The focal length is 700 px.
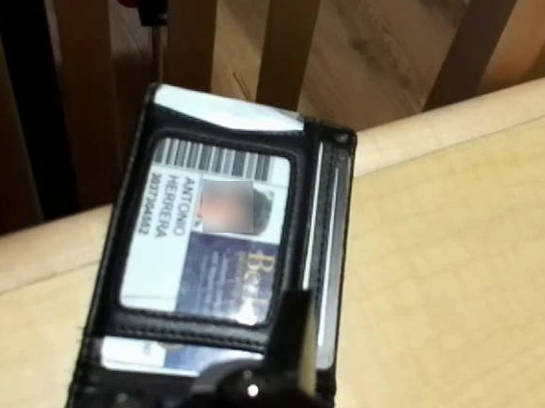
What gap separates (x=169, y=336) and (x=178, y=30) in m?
0.158

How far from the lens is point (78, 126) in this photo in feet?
1.243

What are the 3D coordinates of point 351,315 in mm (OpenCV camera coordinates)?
(29, 41, 255)

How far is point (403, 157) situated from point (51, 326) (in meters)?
0.149

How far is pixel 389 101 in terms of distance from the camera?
1.297 m

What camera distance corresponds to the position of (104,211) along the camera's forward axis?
10.10 inches

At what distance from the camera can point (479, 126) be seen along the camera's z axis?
30.8cm

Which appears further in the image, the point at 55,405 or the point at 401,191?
the point at 401,191

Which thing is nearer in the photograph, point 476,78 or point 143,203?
point 143,203

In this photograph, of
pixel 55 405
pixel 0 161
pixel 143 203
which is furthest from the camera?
pixel 0 161

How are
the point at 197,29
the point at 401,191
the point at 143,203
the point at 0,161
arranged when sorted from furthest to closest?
the point at 0,161
the point at 197,29
the point at 401,191
the point at 143,203

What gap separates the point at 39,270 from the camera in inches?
9.52

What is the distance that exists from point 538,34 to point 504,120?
0.179 ft

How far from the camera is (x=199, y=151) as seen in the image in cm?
26.5

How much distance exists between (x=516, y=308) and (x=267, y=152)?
11.6 centimetres

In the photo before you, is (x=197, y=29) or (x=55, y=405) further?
(x=197, y=29)

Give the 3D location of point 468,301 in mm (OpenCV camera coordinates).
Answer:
(76, 38, 266)

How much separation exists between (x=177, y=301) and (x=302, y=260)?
46 mm

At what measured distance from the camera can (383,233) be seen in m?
0.273

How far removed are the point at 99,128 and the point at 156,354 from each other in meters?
0.182

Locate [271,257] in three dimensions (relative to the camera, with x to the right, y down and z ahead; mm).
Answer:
(0, 19, 252)

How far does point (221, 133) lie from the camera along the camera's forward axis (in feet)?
0.882

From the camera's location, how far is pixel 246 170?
0.870 feet
